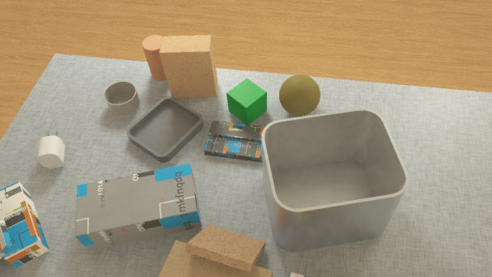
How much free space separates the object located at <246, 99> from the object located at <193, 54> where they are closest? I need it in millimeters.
38 mm
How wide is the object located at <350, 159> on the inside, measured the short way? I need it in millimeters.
123 mm
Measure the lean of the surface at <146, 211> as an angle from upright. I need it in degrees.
90°
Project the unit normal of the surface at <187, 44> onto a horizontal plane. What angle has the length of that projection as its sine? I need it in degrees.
0°
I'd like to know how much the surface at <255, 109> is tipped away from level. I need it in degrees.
90°
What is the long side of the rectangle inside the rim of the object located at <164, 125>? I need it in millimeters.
90 mm
